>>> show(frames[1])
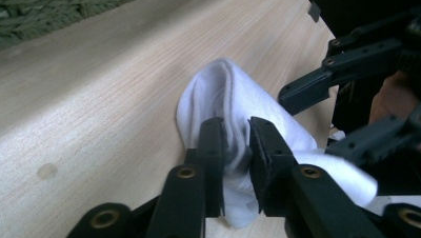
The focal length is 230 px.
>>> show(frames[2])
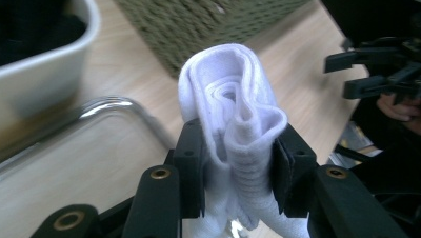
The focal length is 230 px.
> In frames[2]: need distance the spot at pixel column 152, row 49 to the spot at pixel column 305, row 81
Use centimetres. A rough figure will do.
23
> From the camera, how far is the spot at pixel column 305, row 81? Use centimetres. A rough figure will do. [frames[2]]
34
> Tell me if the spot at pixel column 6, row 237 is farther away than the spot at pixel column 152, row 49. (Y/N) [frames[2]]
N.
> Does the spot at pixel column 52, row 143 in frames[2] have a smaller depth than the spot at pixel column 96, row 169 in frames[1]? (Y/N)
N.
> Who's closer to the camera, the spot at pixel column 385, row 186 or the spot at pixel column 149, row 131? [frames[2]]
spot at pixel column 149, row 131
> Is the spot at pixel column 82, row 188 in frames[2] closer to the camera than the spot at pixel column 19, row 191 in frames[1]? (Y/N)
N.
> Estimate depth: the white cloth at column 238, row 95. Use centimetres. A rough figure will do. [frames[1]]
10
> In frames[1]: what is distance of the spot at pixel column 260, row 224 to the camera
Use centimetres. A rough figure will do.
14
